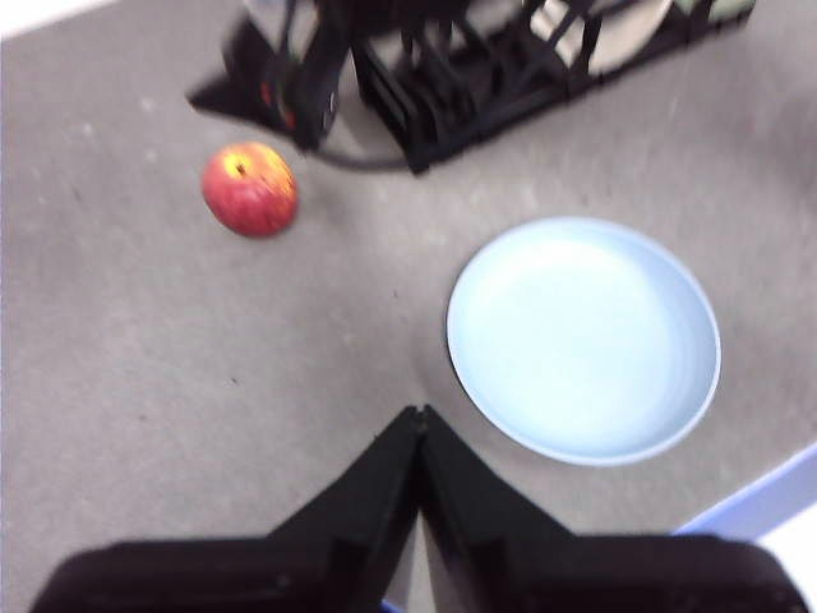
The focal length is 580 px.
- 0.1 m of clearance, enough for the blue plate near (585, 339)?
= no
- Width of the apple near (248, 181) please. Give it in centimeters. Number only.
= 7.3
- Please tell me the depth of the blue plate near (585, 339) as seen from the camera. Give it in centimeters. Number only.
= 44.8
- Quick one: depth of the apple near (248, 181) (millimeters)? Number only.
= 470
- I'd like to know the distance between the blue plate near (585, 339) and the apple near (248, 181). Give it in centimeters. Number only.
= 29.6
